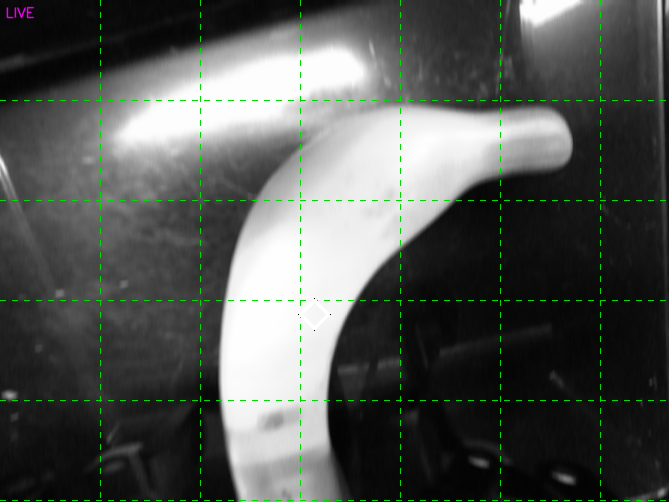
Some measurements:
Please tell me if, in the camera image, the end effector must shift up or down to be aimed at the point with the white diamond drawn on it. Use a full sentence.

For the jaws to point directly at the point with the white diamond drawn on it, the camera frame direction is up.

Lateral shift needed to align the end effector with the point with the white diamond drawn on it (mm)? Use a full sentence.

The side-to-side move that centers the gripper on the point with the white diamond drawn on it is 4 mm to the right.

